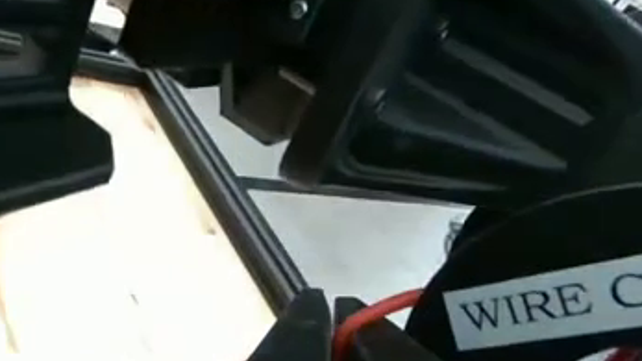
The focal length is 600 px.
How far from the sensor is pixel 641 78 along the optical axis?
0.311 ft

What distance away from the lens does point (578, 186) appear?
10.1 centimetres

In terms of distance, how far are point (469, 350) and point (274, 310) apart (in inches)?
13.38

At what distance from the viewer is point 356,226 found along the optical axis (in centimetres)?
223.9

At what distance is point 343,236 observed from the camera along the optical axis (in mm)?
2129

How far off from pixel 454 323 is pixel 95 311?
29.1cm

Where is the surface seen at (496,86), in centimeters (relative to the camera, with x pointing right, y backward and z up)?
(2.8, -10.1, 1.5)

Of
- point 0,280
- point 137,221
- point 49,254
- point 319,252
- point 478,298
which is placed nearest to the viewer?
point 478,298

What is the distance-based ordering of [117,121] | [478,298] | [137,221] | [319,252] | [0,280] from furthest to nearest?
[319,252] > [117,121] > [137,221] > [0,280] > [478,298]

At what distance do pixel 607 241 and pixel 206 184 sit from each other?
0.44m

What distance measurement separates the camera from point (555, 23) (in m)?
0.09

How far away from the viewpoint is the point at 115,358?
31.9cm

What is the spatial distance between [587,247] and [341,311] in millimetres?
37

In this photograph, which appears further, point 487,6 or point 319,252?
point 319,252

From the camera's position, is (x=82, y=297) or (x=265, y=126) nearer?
(x=265, y=126)

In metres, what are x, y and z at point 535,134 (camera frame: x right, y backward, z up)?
(0.035, -0.102, 0.007)

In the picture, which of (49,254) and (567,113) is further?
(49,254)

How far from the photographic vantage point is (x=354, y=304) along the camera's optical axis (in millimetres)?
100

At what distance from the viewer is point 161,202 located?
45.4 cm

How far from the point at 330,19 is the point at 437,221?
2650 millimetres

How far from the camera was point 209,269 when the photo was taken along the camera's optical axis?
1.386 feet

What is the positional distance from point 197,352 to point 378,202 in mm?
2185

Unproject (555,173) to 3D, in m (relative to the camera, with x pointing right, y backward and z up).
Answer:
(0.038, -0.101, 0.001)
